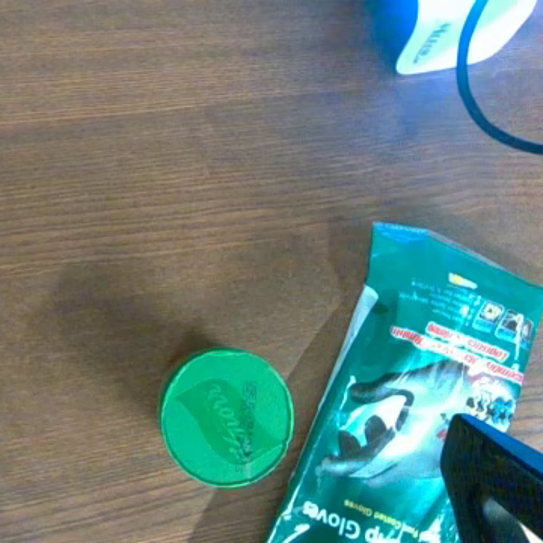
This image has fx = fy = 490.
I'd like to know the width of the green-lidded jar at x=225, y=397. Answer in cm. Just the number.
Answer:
6.6
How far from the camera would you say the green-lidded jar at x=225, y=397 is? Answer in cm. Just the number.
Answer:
24.4
